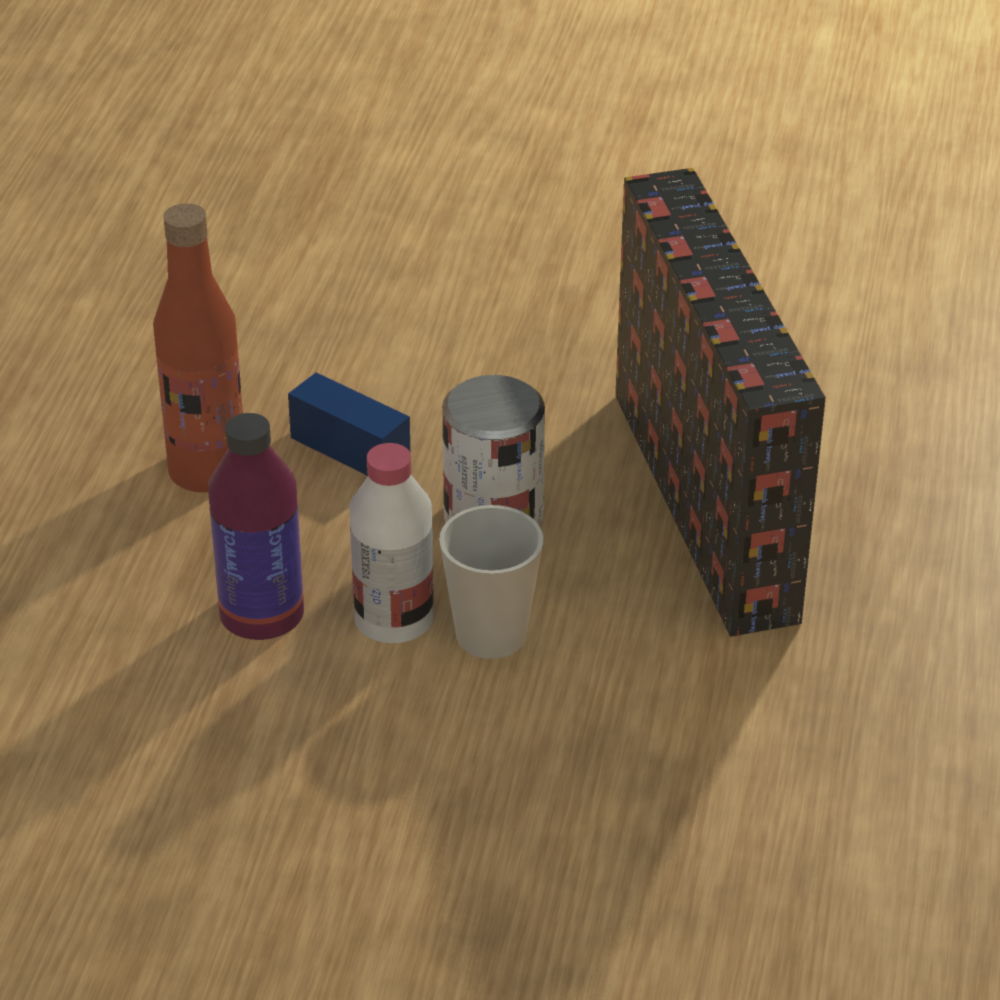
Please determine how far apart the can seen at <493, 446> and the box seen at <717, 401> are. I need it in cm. Approx. 17cm.
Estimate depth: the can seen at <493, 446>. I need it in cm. Approx. 186cm.
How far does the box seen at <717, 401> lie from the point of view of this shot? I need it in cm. Approx. 179cm.
